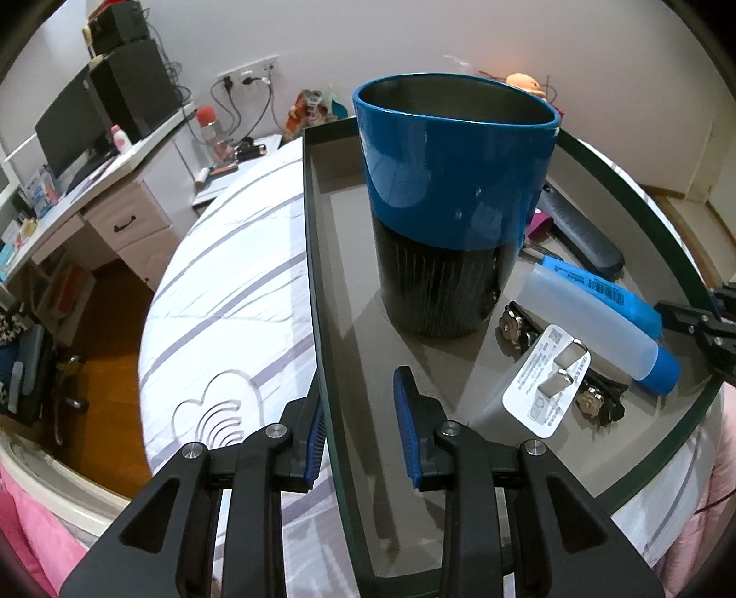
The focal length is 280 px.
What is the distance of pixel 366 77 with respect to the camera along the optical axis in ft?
2.708

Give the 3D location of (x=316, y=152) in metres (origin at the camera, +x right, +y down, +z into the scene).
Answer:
(-0.038, -0.130, 0.219)

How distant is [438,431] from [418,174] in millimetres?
72

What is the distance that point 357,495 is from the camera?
0.107 meters

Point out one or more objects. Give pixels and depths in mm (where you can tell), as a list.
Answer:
- tall blue-and-black cup [456,207]: 73 mm
- striped bed [230,276]: 189 mm
- dark tray [322,285]
- white charger [534,391]: 76 mm

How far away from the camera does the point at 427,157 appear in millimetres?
62

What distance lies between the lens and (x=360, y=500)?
105 mm

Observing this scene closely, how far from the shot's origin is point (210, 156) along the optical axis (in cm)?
87.9

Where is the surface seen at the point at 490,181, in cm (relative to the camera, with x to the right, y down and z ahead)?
(3.4, -3.1, 6.3)

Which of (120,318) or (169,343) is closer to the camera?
(169,343)

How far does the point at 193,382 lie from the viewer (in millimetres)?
147

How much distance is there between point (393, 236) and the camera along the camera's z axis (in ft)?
0.316

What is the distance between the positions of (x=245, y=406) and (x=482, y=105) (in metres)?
0.179

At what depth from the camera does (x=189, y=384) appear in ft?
0.478

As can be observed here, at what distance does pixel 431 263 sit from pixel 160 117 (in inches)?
41.89

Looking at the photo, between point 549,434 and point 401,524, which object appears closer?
point 549,434

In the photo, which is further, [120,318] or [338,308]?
[120,318]

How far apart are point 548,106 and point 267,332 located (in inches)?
6.85
